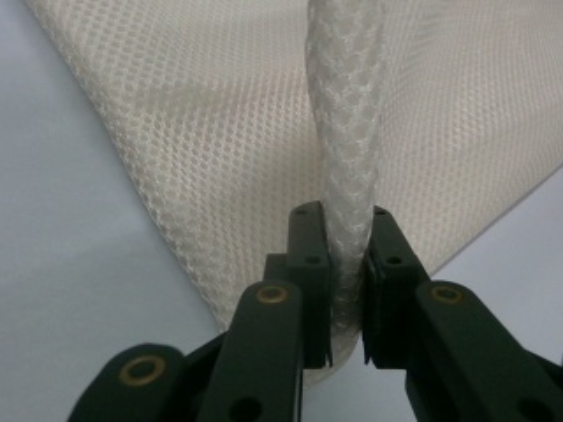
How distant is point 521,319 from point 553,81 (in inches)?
6.88

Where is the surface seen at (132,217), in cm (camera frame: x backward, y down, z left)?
(-13.1, 0.2, 5.0)

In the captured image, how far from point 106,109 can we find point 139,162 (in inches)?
0.95

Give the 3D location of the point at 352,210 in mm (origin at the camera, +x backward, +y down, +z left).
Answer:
(-83, 0, -16)

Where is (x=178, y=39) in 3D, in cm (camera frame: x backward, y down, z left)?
(-16.9, -7.5, 4.5)

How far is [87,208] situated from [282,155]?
72 mm

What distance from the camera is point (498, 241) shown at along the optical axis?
0.625ft

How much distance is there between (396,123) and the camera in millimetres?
190

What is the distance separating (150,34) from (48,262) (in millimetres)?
104

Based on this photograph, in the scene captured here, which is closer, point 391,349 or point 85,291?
point 391,349

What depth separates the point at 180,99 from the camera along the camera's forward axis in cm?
15.4

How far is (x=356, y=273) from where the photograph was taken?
0.086m

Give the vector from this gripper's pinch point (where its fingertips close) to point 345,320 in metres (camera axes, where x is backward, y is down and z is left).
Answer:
(0.022, 0.019, 0.000)

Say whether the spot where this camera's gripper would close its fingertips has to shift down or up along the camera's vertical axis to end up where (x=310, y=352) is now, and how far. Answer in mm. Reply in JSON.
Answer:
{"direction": "down", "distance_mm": 21}

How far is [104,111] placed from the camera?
141 mm

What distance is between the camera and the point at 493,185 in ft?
0.629

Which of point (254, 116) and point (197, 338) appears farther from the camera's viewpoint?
point (254, 116)

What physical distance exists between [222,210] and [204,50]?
0.279 ft

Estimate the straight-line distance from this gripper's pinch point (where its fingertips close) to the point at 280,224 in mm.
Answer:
26

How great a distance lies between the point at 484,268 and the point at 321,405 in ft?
0.364

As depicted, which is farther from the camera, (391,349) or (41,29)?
(41,29)

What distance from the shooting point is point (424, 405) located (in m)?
0.064

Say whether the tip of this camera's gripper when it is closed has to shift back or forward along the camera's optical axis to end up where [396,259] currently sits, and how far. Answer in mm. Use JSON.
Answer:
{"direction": "back", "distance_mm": 35}

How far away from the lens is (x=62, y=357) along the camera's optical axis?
0.107m

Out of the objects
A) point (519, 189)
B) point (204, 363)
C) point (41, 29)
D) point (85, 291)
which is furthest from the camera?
point (519, 189)

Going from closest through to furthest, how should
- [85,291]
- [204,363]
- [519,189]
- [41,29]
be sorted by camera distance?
[204,363]
[85,291]
[41,29]
[519,189]

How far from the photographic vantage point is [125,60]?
15.4 centimetres
